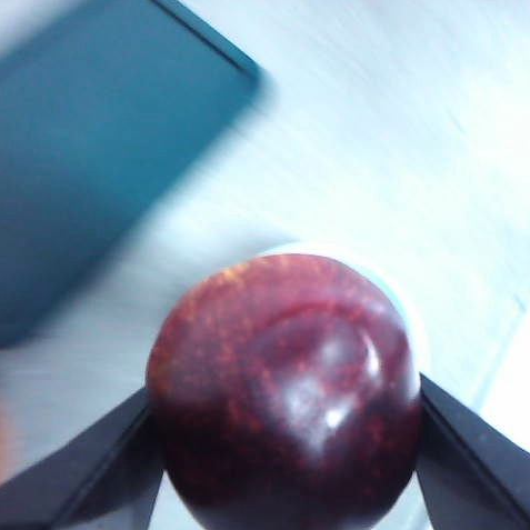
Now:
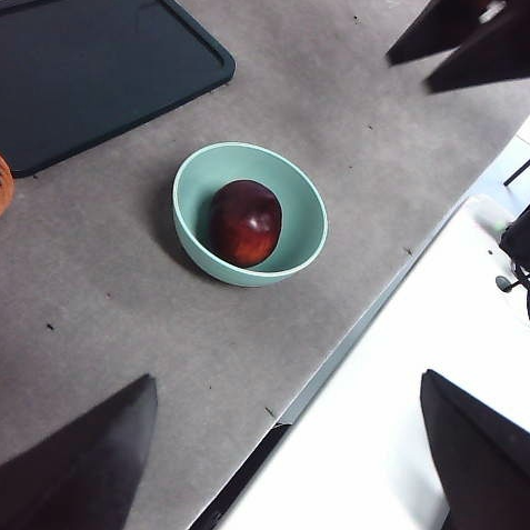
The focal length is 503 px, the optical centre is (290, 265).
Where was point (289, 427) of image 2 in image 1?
out of view
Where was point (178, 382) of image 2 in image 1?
out of view
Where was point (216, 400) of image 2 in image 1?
out of view
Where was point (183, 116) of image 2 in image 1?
[205, 179]
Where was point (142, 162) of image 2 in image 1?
[164, 270]
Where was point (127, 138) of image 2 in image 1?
[139, 238]
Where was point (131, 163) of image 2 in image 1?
[151, 277]
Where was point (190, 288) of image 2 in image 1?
hidden
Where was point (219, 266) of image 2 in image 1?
hidden
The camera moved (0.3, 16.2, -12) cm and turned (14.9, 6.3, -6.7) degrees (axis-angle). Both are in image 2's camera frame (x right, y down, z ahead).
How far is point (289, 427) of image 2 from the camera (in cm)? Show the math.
Match in image 1: out of view, so can't triangulate
Depth by eye ≈ 36.8 cm
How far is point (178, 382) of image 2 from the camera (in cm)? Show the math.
Match in image 1: out of view, so can't triangulate
Depth by eye ≈ 34.8 cm
